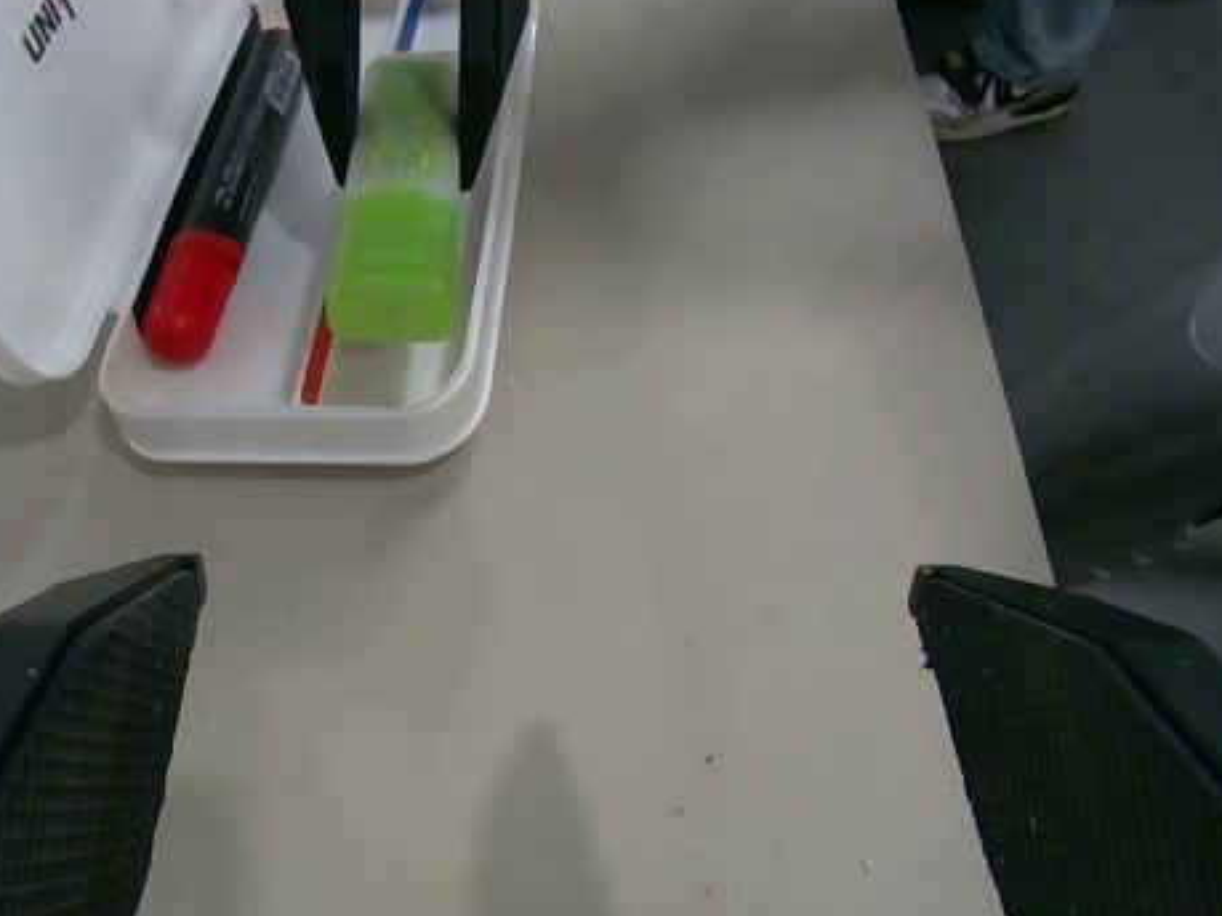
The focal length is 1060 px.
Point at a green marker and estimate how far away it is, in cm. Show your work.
Location: (400, 238)
Opposite edges: (346, 197), (458, 202)
Span in the image = √((458 - 346)² + (202 - 197)²) = 112 px
Real span ≈ 2.3 cm
Depth = focal length · real span / span in the image = 1060 · 2.3 / 112 = 21.8 cm
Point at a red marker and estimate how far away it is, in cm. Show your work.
Location: (206, 254)
Opposite edges: (199, 186), (258, 210)
Span in the image = √((258 - 199)² + (210 - 186)²) = 64 px
Real span ≈ 1.4 cm
Depth = focal length · real span / span in the image = 1060 · 1.4 / 64 = 23.2 cm
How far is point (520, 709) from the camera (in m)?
0.183
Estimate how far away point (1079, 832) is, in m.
0.075
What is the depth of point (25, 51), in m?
0.212
